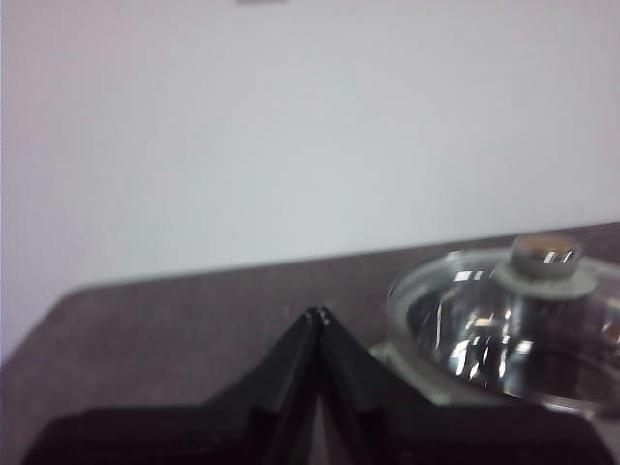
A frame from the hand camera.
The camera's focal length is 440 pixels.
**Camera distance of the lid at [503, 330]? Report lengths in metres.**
The camera is 0.430 metres from the lid at [503, 330].

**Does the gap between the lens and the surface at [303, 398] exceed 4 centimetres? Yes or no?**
Yes.

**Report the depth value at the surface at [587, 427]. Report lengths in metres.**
I'd estimate 0.055 metres.

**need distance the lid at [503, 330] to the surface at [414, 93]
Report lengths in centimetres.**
Looks like 48.1 centimetres.

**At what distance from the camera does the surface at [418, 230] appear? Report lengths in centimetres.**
Around 87.8 centimetres.

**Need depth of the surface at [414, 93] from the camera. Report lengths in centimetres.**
Roughly 77.1 centimetres from the viewpoint.

